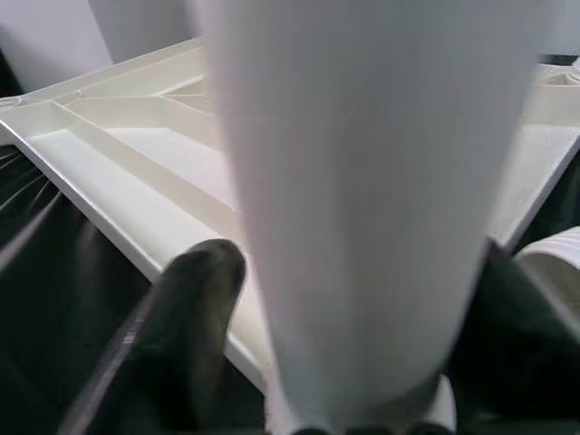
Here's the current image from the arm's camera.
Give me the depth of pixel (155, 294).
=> I'd estimate 6.7 centimeters.
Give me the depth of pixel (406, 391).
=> I'd estimate 6.3 centimeters.
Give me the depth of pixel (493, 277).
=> I'd estimate 6.4 centimeters.
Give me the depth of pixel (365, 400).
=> I'd estimate 6.3 centimeters.
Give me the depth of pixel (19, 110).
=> I'd estimate 32.1 centimeters.
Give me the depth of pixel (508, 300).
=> I'd estimate 6.2 centimeters.
